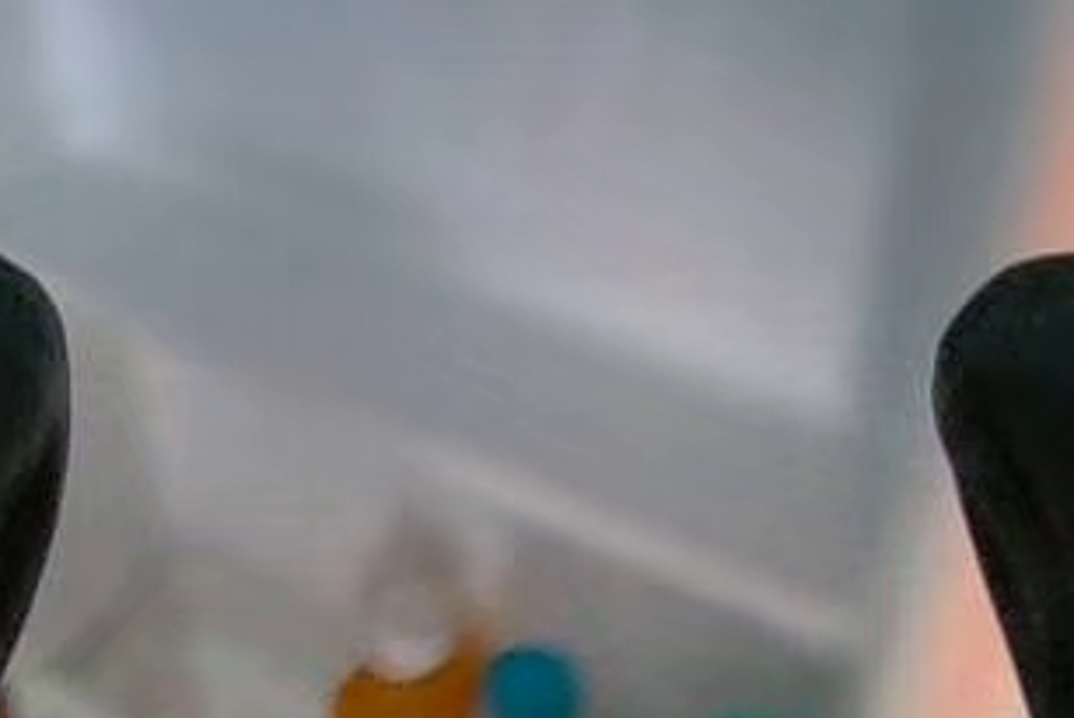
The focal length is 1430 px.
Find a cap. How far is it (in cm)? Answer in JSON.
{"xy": [530, 681], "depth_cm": 45.6}
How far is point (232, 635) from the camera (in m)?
0.602
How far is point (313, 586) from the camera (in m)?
0.547
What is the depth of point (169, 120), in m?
0.448
